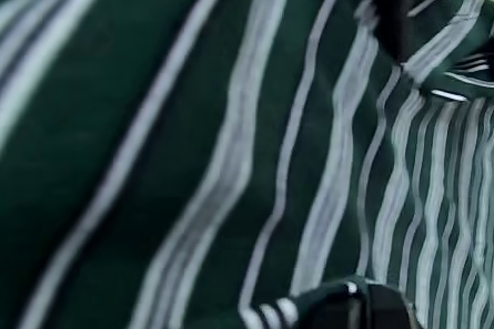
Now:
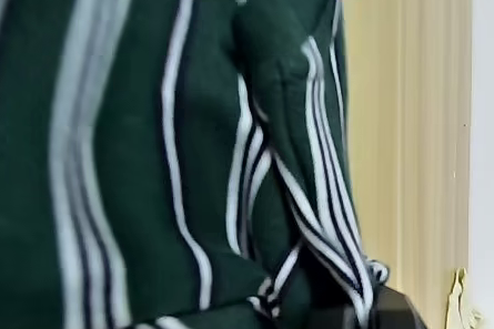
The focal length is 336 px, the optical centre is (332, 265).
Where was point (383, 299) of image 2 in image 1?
on the gripper
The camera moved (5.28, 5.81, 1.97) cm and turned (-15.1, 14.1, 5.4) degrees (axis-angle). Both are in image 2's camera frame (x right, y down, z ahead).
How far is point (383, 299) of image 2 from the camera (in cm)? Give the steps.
Same point in image 1: it moves with the camera, so can't triangulate
Estimated depth ≈ 8.2 cm
